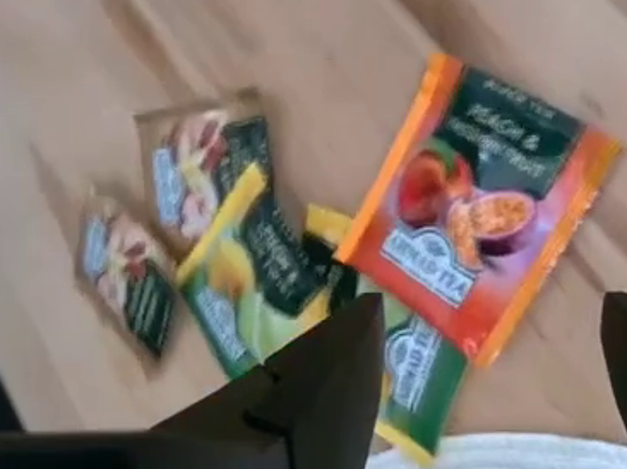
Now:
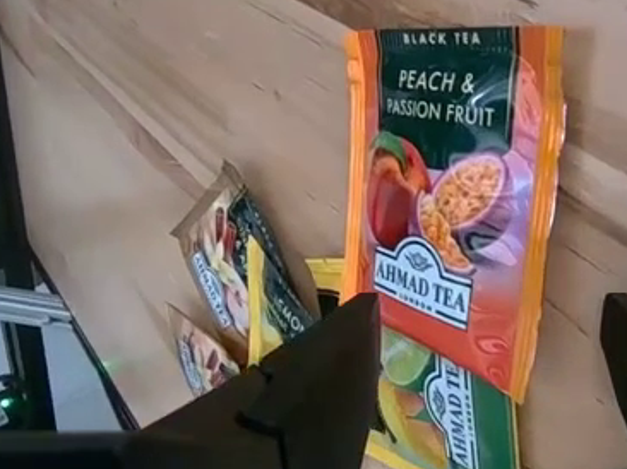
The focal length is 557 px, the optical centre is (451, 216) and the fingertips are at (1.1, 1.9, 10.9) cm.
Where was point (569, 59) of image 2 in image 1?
[611, 162]
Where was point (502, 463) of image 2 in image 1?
[438, 408]
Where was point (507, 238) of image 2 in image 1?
[518, 258]
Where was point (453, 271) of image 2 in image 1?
[463, 265]
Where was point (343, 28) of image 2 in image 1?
[433, 44]
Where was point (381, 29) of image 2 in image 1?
[468, 65]
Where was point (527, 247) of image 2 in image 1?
[531, 268]
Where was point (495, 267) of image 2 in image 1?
[501, 274]
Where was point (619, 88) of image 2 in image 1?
out of view
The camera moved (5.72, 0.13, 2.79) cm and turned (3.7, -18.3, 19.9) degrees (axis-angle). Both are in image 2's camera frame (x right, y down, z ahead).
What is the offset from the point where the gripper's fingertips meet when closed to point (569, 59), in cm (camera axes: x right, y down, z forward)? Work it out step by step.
Match in image 1: (611, 162)
Lens distortion: small
Without the rotation = (611, 162) rotated by (-3.7, 18.3, -19.9) degrees = (797, 100)
Parallax in x = 797 - 569 = 228 px
Pixels from centre = 797 - 451 = 346 px
Depth = (focal length · move right - pixels from centre · move ahead) / parallax = (557 · 5.72 - 346 · 2.79) / 228 = (3186.04 - 965.34) / 228 = 2220.7 / 228 = 9.7 cm
Right of the camera = (x - centre x) · depth / focal length = (569 - 451) · 9.7 / 557 = 2.1 cm
Down from the camera = (y - centre y) · depth / focal length = (59 - 216) · 9.7 / 557 = -2.7 cm
Offset = (right, down, depth) - fingertips = (2.1, -2.7, 9.7) - (1.1, 1.9, 10.9) = (1.0, -4.6, -1.2) cm
Is that point where the fingertips would close? no
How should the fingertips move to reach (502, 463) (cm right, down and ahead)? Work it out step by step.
Match in image 1: (438, 408)
Lens distortion: small
Without the rotation = (438, 408) rotated by (-3.7, 18.3, -19.9) degrees = (700, 423)
Parallax in x = 700 - 502 = 198 px
Pixels from centre = 700 - 451 = 249 px
Depth = (focal length · move right - pixels from centre · move ahead) / parallax = (557 · 5.72 - 249 · 2.79) / 198 = (3186.04 - 694.71) / 198 = 2491.33 / 198 = 12.6 cm
Right of the camera = (x - centre x) · depth / focal length = (502 - 451) · 12.6 / 557 = 1.2 cm
Down from the camera = (y - centre y) · depth / focal length = (463 - 216) · 12.6 / 557 = 5.6 cm
Offset = (right, down, depth) - fingertips = (1.2, 5.6, 12.6) - (1.1, 1.9, 10.9) = (0.1, 3.7, 1.7) cm
Is that point where the fingertips would close? no
